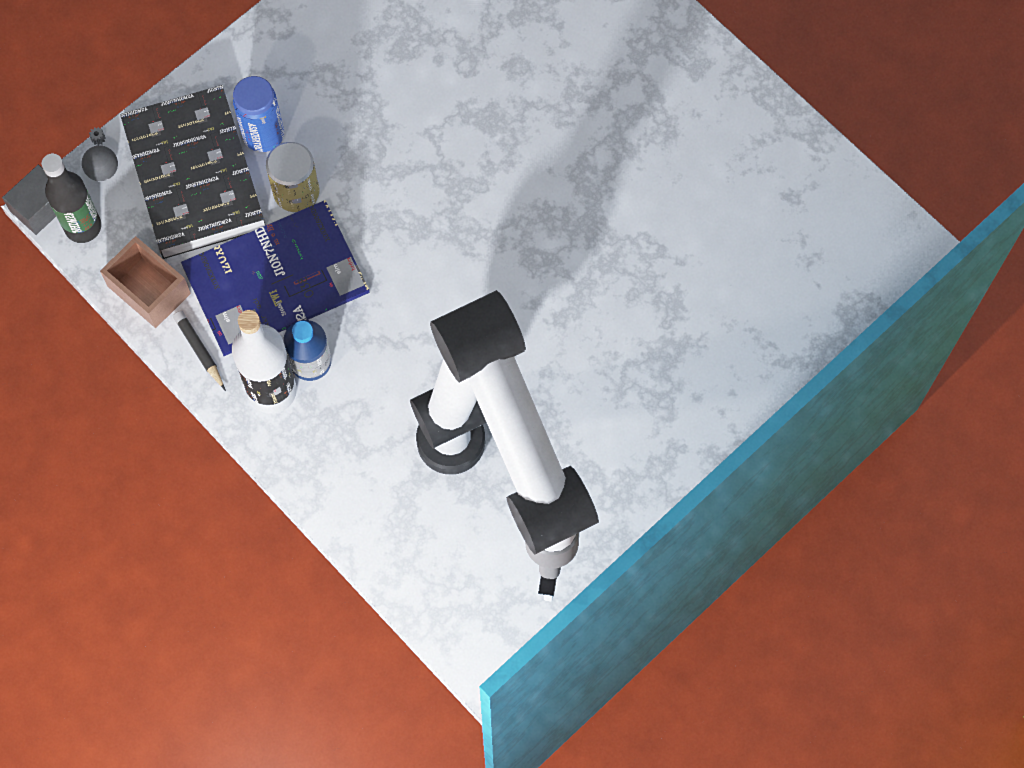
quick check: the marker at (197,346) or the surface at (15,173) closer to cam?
the marker at (197,346)
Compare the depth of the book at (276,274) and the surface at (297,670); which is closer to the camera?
the book at (276,274)
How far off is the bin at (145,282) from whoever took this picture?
3.23 m
